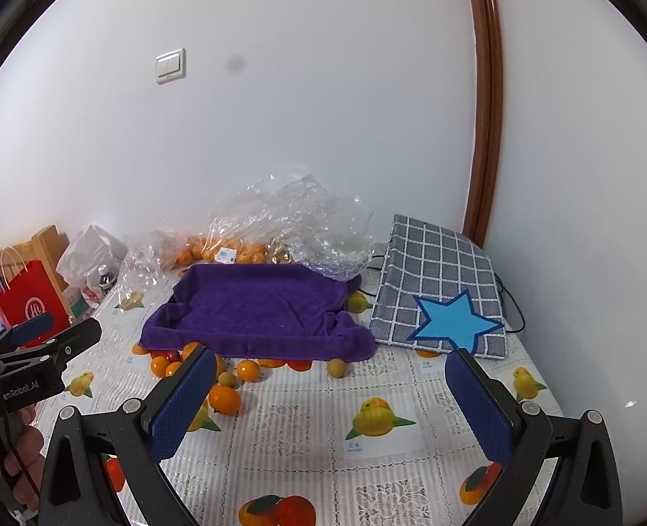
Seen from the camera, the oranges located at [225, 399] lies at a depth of 29 cm.
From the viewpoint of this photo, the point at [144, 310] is 48 cm away.
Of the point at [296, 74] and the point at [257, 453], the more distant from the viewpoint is the point at [296, 74].
